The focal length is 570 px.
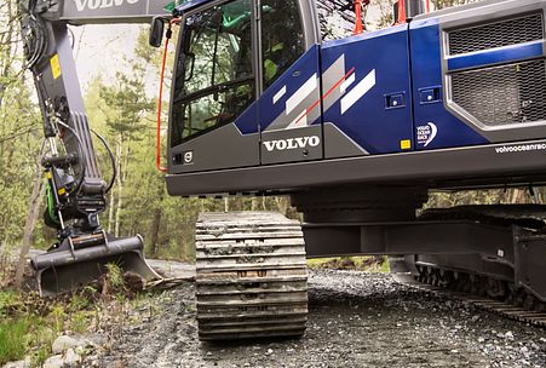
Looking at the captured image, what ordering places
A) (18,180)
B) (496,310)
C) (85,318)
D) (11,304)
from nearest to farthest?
(496,310) < (85,318) < (11,304) < (18,180)

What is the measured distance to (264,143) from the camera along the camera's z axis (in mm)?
4598

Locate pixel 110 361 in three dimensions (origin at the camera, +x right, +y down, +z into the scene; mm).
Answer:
(-1099, 1203, 3949)

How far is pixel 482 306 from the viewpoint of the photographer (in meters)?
4.80

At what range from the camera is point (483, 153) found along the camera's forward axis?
3.75 meters

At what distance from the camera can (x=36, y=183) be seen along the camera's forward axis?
40.9ft

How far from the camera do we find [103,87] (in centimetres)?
2612

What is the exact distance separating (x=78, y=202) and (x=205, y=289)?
3825mm

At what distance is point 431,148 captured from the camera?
3940mm

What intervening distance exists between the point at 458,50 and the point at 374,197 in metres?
1.47

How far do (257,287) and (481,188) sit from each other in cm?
232

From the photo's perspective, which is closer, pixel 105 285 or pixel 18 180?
pixel 105 285

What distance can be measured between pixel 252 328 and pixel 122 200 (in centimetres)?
2518

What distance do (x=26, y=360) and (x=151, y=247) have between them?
73.2ft

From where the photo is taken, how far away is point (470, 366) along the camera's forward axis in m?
3.21

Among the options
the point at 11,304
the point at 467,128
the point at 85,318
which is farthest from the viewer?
the point at 11,304

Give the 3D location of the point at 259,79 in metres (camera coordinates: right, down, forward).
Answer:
(-0.11, -0.86, 4.65)

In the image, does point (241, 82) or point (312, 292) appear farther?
point (312, 292)

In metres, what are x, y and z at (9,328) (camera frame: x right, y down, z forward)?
(-2.63, 1.44, 5.83)

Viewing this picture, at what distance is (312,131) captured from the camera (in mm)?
4365

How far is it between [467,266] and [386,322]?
115 cm

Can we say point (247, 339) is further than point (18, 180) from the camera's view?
No

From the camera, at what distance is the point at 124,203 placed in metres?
28.2
